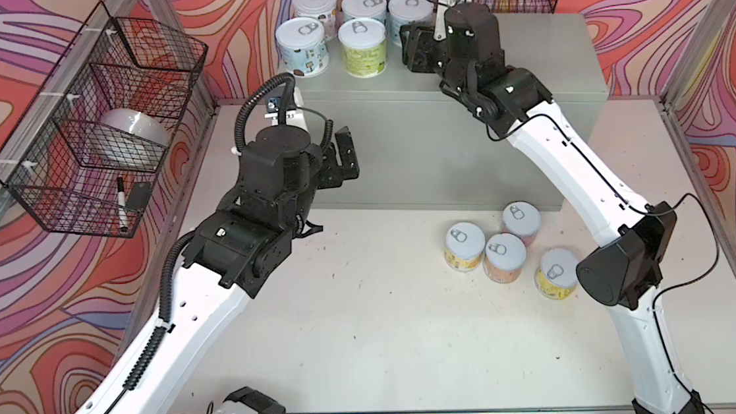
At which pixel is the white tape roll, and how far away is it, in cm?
(126, 136), 70.7 cm
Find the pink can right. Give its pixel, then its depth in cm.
(519, 217), 95.3 cm
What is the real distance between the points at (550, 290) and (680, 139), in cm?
61.4
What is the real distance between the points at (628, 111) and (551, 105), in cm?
76.1
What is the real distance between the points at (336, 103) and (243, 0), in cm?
43.5
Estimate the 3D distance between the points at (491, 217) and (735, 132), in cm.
55.1
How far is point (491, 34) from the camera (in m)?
0.603
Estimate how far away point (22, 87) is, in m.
0.682
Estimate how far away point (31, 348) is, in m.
0.696
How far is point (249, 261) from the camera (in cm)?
46.6
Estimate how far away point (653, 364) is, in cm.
61.9
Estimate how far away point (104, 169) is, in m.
0.765
